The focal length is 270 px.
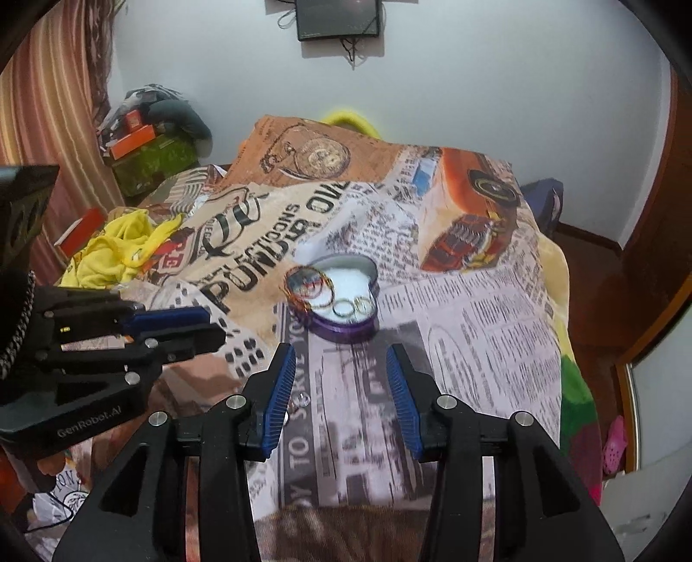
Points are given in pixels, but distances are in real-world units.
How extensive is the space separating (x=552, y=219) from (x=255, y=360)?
4.712 feet

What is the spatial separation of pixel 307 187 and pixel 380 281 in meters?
0.20

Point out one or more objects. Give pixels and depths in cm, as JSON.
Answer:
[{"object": "heart-shaped tin", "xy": [341, 298], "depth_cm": 27.4}]

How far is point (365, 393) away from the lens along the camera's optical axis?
21.2cm

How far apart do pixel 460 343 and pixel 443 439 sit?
20.1cm

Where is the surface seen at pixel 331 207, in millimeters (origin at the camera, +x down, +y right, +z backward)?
(-115, -10, -384)

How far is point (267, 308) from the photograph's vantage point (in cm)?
28.6

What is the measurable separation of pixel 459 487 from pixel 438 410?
0.03m

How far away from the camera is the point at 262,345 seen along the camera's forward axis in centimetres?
25.0

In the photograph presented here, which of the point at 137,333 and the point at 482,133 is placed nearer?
the point at 137,333

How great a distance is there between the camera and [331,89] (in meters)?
1.10

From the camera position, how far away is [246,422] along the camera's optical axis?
0.07m

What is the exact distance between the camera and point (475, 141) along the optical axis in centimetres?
111.4

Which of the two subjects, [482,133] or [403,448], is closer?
[403,448]

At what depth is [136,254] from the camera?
483mm

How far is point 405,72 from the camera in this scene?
0.95 meters

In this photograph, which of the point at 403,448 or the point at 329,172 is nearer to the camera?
the point at 403,448

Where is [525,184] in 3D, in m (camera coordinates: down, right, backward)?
(-0.564, 1.047, -1.142)
